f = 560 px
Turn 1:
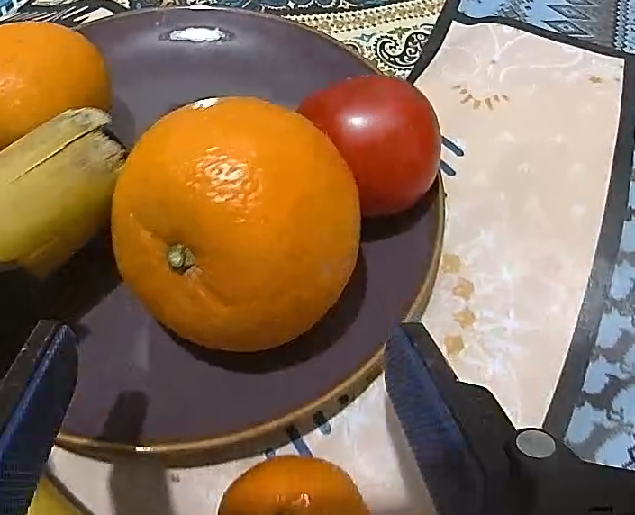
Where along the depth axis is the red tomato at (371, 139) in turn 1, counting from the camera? 159 mm
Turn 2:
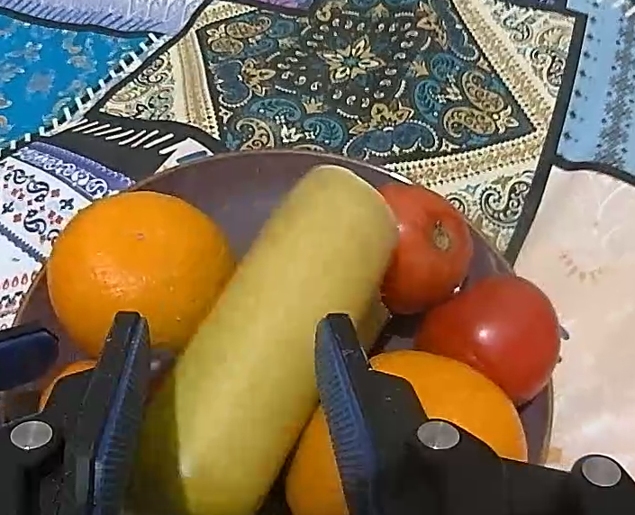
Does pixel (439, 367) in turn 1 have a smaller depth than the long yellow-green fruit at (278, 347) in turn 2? yep
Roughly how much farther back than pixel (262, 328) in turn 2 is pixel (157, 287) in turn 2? 30 mm
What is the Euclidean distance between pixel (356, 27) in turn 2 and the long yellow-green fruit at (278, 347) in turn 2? 226 mm
